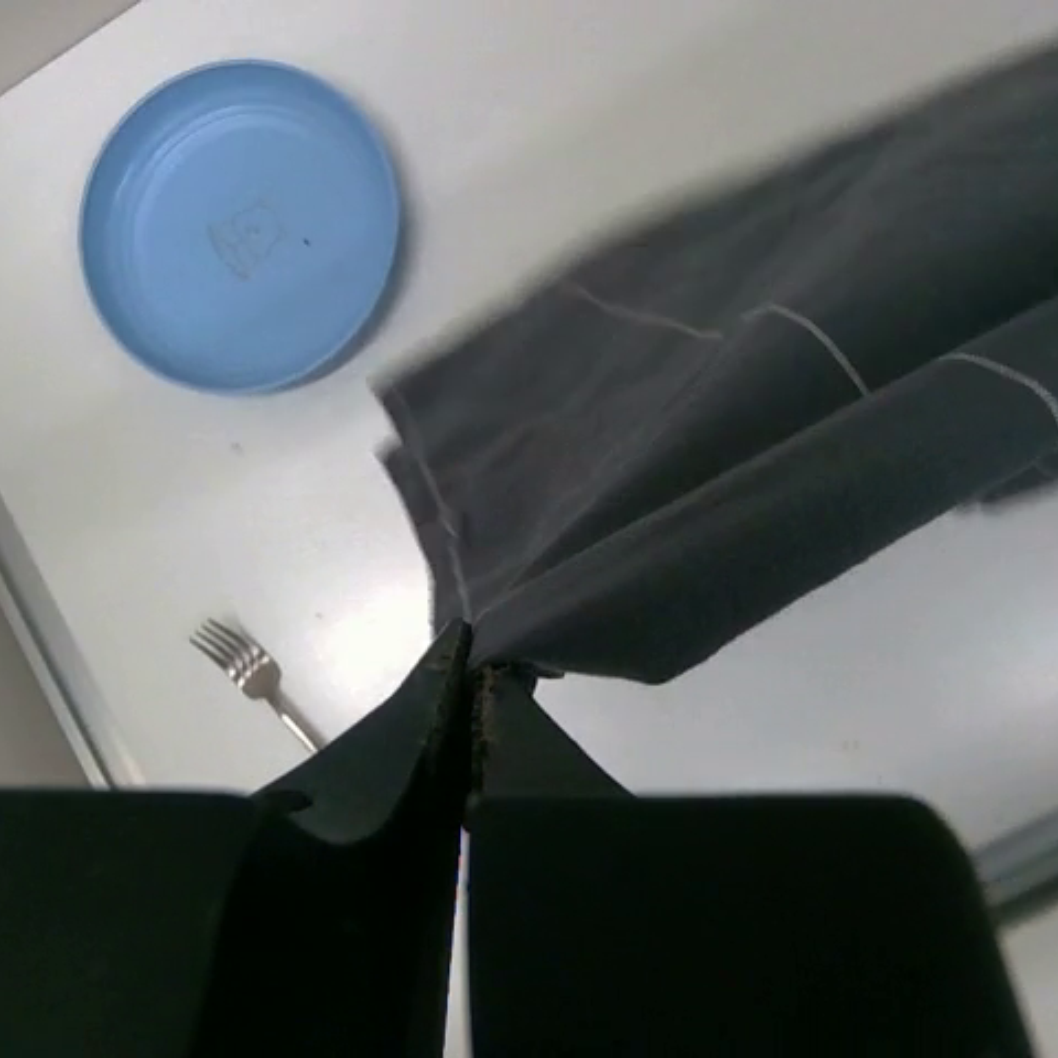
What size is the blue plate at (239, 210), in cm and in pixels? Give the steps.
True size ≈ 20.1 cm
Edges: (240, 62), (240, 391)
Size in pixels = 391 − 62 = 329 px
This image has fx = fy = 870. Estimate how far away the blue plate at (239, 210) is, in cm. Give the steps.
Distance from the camera = focal length × true size / size in pixels = 870 × 20.1 / 329 = 53.2 cm
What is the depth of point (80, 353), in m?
0.551
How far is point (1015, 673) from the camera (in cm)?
48.1
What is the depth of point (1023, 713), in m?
0.481
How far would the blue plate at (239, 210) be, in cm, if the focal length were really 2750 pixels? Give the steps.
Distance from the camera = focal length × true size / size in pixels = 2750 × 20.1 / 329 = 168.0 cm
